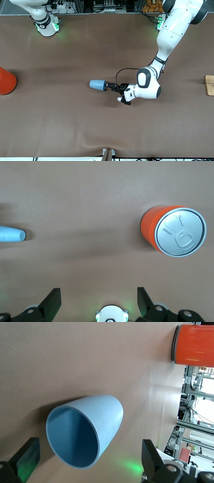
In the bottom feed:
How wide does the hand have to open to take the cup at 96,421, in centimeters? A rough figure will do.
Approximately 8 centimeters.

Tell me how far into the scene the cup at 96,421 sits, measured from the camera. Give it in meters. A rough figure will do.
Roughly 0.19 meters.

